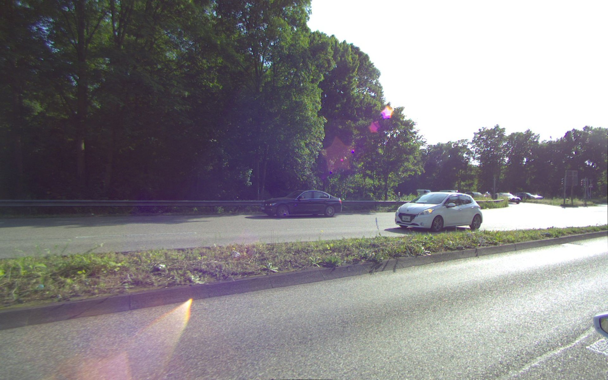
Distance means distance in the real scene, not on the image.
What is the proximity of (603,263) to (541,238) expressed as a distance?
3.25 meters

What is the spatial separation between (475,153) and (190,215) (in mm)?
70384

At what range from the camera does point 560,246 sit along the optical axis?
9.14 m

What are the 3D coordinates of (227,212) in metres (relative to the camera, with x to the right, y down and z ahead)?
(-4.26, 1.06, 16.94)

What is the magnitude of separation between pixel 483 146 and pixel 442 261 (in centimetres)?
7430

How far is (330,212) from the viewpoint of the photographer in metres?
18.8

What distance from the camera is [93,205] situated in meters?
15.2

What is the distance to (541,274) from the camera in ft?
19.3

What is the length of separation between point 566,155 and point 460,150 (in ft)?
65.0

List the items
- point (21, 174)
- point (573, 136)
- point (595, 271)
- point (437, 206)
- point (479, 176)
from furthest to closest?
point (479, 176) → point (573, 136) → point (21, 174) → point (437, 206) → point (595, 271)

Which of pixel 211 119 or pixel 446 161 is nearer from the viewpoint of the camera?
pixel 211 119

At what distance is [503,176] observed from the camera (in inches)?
2741

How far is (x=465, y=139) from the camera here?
73753 mm

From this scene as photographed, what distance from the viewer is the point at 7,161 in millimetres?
17074

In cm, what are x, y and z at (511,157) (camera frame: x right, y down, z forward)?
(4456, -729, 6759)

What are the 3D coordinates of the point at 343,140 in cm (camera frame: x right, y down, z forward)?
(409, -559, 3474)

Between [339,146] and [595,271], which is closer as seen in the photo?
[595,271]

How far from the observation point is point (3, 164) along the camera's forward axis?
1678 centimetres

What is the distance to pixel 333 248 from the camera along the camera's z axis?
6.70 metres

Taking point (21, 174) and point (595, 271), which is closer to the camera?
point (595, 271)

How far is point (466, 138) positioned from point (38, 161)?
7781 centimetres

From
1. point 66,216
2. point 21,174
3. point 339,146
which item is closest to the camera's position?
point 66,216

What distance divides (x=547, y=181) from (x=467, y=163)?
1587cm
